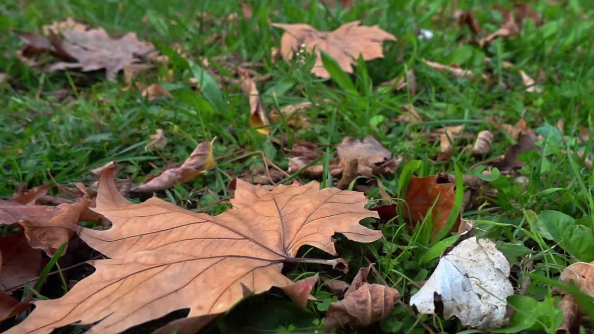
distance camera the curled dry leaf at x=87, y=49
A. 564 mm
B. 797 mm
-> B
Could you tell me how far apart the white weathered leaf at x=469, y=285 and the brown leaf fragment at x=333, y=43 really are?
A. 254 mm
B. 388 mm
-> B
Which is closest to the camera between the brown leaf fragment at x=333, y=43 and the white weathered leaf at x=469, y=285?
A. the brown leaf fragment
B. the white weathered leaf
-> B
How far away from the viewer does the spot at pixel x=164, y=215 sit?
A. 477 mm
B. 1807 mm
C. 928 mm
-> A
Give the range difference of the spot at pixel x=26, y=41 relative to the spot at pixel x=327, y=234.
A. 308 mm
B. 442 mm
C. 215 mm
D. 150 mm
-> A
